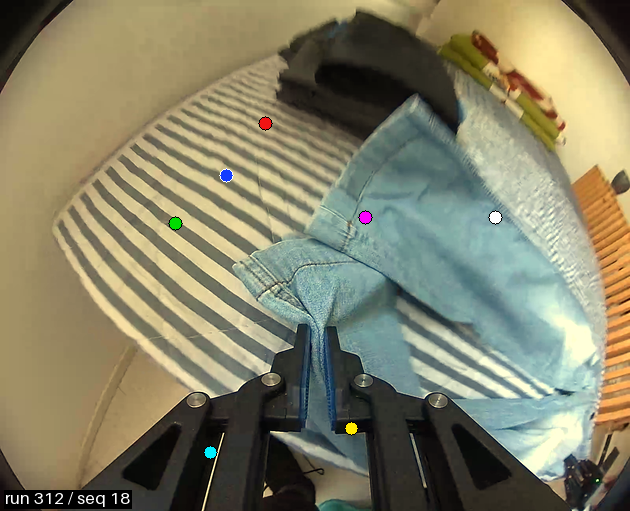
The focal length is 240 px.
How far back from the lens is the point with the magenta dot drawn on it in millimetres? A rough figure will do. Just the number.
214
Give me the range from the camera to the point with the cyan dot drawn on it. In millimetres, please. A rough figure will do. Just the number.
52
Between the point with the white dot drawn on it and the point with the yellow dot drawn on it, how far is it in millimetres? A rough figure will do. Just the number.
342
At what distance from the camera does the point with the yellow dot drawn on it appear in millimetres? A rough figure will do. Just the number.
63
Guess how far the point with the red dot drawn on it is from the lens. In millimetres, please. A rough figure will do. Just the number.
302
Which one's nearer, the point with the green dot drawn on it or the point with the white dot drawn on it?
point with the green dot drawn on it
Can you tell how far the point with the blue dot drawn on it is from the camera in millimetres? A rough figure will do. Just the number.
257
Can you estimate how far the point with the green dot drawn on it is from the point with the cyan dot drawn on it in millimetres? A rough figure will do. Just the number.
232
